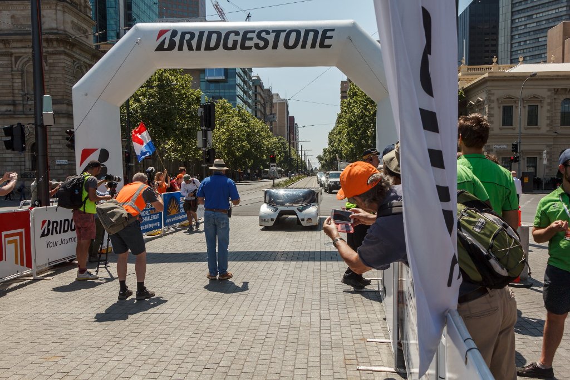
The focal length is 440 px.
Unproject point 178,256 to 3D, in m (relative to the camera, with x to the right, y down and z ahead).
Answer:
(-2.32, 1.45, 9.55)

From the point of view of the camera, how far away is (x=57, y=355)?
14.4ft

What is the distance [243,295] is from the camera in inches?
253

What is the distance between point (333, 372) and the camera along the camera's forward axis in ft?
12.9

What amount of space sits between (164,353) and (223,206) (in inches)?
123

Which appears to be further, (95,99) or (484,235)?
(95,99)

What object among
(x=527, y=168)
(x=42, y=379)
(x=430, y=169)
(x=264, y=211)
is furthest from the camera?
(x=527, y=168)

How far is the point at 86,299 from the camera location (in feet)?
20.7

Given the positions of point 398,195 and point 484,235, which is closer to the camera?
point 484,235

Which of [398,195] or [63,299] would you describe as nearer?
[398,195]

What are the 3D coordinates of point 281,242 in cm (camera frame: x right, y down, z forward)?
(-8, 136, 1132)

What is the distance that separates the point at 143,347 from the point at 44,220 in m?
4.47

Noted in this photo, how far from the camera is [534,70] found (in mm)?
45000

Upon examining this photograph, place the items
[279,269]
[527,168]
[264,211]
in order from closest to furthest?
[279,269] < [264,211] < [527,168]

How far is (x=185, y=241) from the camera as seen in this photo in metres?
11.6

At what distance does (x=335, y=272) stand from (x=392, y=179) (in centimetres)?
480

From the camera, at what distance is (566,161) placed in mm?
3471

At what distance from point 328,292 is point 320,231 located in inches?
266

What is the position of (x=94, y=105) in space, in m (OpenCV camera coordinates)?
(-4.11, -1.82, 9.45)

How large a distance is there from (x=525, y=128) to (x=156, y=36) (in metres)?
42.9

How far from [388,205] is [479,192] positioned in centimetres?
71

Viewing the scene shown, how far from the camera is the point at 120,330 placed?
5066 millimetres

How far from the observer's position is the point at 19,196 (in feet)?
120
